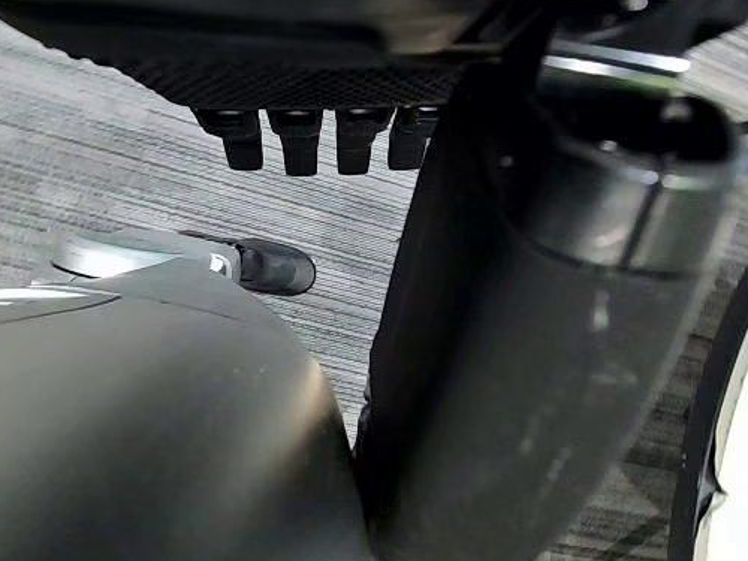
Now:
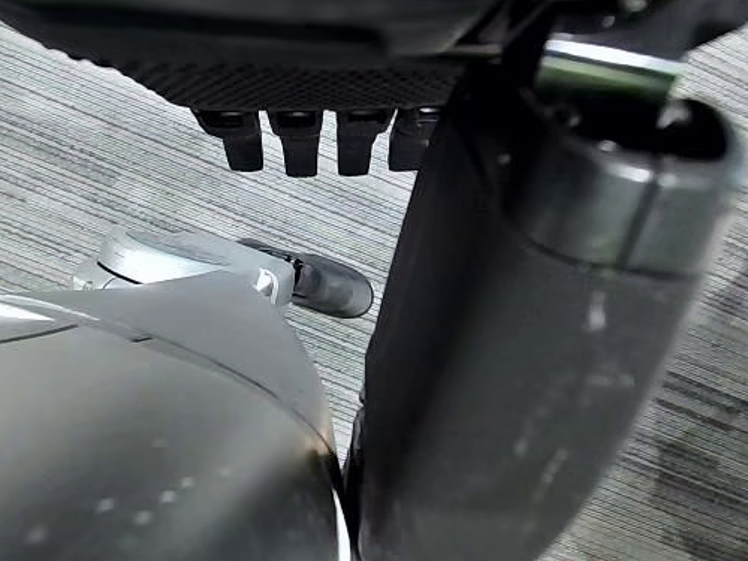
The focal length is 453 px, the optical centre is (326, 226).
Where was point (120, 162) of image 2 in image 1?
[39, 167]
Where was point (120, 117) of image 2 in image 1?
[32, 120]
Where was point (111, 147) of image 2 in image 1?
[27, 152]
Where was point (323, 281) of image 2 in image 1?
[266, 263]
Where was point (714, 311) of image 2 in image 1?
hidden
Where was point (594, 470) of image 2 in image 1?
on the gripper
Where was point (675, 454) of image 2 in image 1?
hidden
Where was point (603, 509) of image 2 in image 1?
hidden
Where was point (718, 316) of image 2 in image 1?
hidden
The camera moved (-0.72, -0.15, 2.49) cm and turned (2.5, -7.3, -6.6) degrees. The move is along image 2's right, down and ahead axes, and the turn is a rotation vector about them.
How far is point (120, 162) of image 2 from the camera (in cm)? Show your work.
Match in image 1: (39, 167)
Lens distortion: small
With the camera's turn undone = (39, 167) rotated by (-2.5, 7.3, 6.6) degrees = (122, 163)
Shift in x = 122 - 120 = 2 px, too small to triangulate
Depth ~ 57.8 cm
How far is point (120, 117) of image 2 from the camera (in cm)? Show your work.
Match in image 1: (32, 120)
Lens distortion: small
With the camera's turn undone = (32, 120) rotated by (-2.5, 7.3, 6.6) degrees = (122, 120)
Shift in y = 120 - 117 = 3 px, too small to triangulate
Depth ~ 58.1 cm
